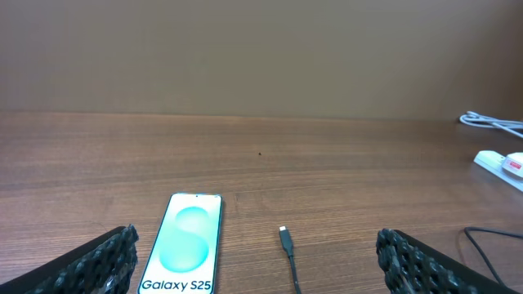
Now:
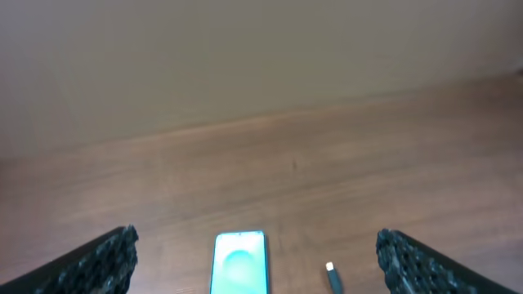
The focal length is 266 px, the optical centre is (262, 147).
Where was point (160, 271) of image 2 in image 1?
[105, 217]
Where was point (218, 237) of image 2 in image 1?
[175, 195]
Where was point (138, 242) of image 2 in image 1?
[87, 192]
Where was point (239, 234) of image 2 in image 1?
[197, 196]
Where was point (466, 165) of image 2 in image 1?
[411, 173]
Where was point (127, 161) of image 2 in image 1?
[92, 129]
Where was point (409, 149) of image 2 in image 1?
[364, 156]
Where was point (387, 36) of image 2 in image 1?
[352, 66]
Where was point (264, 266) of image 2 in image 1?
[217, 221]
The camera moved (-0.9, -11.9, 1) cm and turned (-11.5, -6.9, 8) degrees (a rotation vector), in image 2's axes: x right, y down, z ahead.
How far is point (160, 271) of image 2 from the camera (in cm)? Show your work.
Match in image 1: (105, 217)
Lens distortion: small
Corrected for the turn = (105, 217) rotated by (11.5, 6.9, -8) degrees = (157, 177)
Parallax in y = 177 − 271 = -94 px
Pixels from centre = 177 − 147 = 30 px
Depth = (focal length × move down − pixels from centre × move ahead) / parallax = (266 × (-11.9) − 30 × 1) / (-94) = (-3165.4 − 30) / (-94) = -3195.4 / (-94) = 34.0 cm
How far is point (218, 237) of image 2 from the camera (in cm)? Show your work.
Match in image 1: (175, 195)
Lens distortion: small
Corrected for the turn = (175, 195) rotated by (11.5, 6.9, -8) degrees = (214, 149)
Parallax in y = 149 − 237 = -88 px
Pixels from centre = 149 − 147 = 2 px
Depth = (focal length × move down − pixels from centre × move ahead) / parallax = (266 × (-11.9) − 2 × 1) / (-88) = (-3165.4 − 2) / (-88) = -3167.4 / (-88) = 36.0 cm
